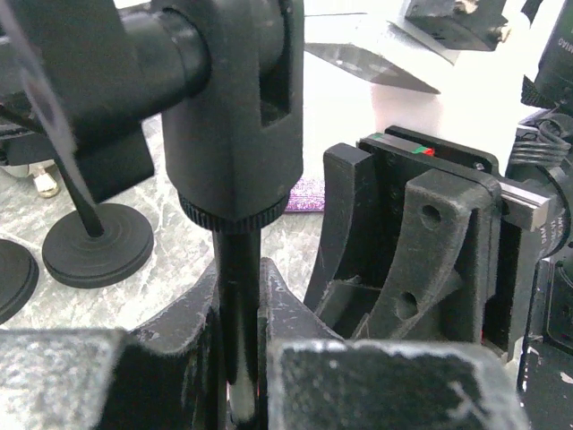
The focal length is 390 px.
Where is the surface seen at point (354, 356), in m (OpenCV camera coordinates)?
(0.006, 0.012, 0.034)

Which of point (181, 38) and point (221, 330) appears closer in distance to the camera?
point (181, 38)

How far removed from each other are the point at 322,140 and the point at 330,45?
494 mm

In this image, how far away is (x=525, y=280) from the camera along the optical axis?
0.463 feet

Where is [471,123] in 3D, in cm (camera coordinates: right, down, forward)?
(6.8, -3.4, 14.6)

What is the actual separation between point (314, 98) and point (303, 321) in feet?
2.20

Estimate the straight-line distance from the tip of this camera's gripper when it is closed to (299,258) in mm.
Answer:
282

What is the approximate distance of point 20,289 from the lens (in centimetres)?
34.5

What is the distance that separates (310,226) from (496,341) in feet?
1.03

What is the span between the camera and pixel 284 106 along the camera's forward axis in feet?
0.24

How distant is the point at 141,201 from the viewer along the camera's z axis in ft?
1.53

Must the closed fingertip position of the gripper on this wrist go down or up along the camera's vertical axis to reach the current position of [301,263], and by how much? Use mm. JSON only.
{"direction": "down", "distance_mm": 35}

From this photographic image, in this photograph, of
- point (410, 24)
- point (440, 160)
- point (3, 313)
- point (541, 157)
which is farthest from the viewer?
point (3, 313)

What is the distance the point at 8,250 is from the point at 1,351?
1.401ft

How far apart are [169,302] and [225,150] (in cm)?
33.1

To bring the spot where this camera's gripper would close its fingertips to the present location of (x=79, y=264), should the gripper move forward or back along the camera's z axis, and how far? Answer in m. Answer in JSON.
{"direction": "forward", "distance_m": 0.220}

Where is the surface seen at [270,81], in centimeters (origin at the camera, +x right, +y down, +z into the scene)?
(-0.3, -2.5, 7.1)

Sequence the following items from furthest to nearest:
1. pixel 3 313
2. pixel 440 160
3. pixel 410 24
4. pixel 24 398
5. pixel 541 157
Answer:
pixel 3 313 → pixel 541 157 → pixel 440 160 → pixel 410 24 → pixel 24 398

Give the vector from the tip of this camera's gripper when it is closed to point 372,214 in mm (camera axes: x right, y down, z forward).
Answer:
(49, -19, 8)

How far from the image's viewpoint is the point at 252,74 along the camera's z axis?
0.208ft

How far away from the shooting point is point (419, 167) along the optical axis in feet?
0.45

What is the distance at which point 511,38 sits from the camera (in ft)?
0.44

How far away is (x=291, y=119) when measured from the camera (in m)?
0.07

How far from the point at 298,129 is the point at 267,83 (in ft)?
0.04

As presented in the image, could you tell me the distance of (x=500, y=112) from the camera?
0.480 feet

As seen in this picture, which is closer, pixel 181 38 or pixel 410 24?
pixel 181 38

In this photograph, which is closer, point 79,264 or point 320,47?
point 320,47
